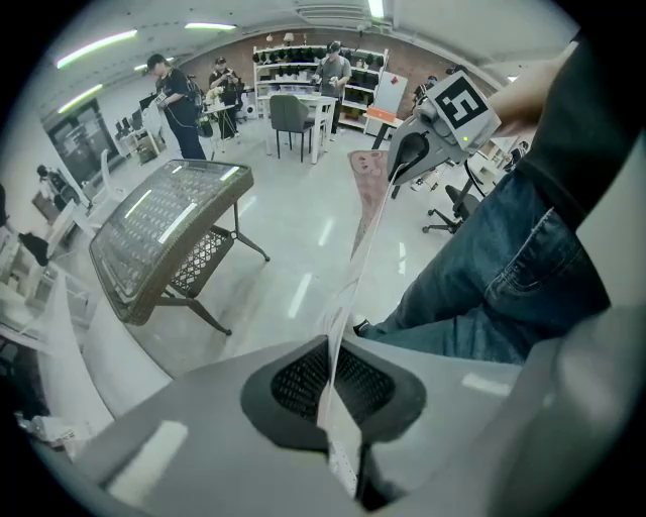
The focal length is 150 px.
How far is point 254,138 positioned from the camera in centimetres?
208.5

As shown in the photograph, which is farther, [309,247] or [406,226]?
[406,226]

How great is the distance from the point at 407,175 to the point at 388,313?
92.1 centimetres

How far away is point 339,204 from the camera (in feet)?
4.573

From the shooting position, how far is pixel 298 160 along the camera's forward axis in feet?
5.750

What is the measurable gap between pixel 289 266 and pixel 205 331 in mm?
683

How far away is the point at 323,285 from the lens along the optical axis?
3.255ft

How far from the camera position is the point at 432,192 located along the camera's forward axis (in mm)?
1786

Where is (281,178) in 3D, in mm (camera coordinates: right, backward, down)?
(-479, -1514, -885)

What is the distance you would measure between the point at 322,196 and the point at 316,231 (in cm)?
45.6

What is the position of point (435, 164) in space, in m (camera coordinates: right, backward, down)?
(0.164, -0.174, -0.141)

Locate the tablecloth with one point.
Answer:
(356,272)

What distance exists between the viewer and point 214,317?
77.6 centimetres

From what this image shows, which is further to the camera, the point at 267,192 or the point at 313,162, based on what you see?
the point at 313,162

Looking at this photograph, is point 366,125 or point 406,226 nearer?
point 406,226

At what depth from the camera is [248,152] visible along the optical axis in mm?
1793

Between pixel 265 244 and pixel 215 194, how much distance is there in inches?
27.15

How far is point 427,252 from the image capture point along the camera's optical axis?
1.222 metres
